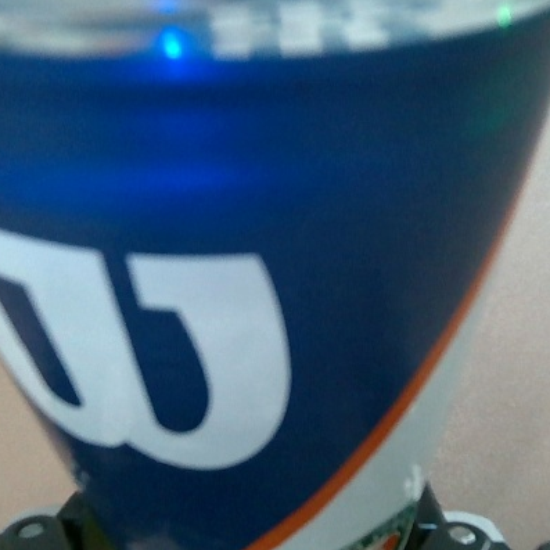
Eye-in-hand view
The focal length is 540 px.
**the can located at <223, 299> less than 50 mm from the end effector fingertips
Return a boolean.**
false

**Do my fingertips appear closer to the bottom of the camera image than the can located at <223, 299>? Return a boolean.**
true

